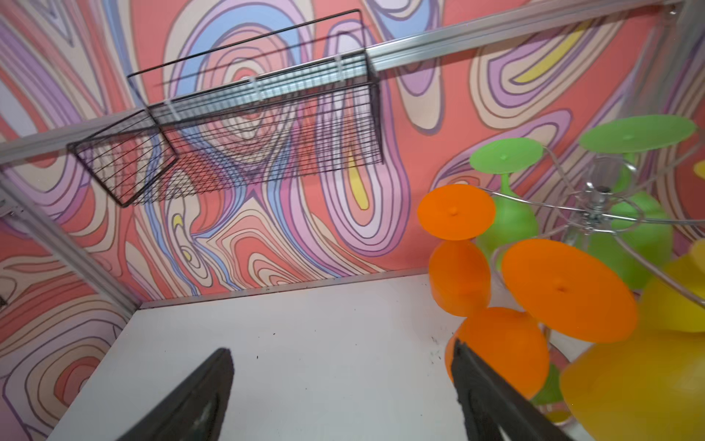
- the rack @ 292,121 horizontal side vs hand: left
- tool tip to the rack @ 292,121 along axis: 428 millimeters
